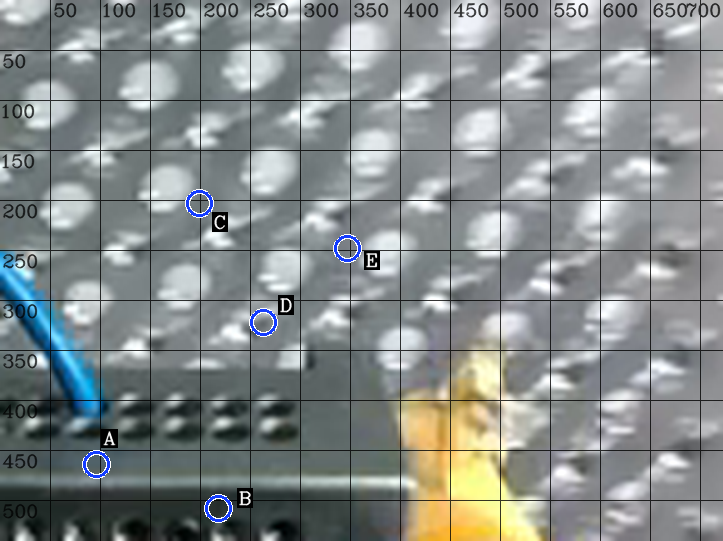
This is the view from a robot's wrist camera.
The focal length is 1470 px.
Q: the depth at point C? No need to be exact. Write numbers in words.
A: two hundred eighty-seven millimetres
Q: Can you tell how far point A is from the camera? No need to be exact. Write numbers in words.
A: one hundred fifteen millimetres
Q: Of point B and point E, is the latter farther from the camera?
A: yes
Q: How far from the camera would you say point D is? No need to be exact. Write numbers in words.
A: two hundred ninety-five millimetres
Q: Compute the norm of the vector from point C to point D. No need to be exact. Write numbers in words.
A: twenty-seven millimetres
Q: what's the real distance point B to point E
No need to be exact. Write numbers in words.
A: one hundred seventy-eight millimetres
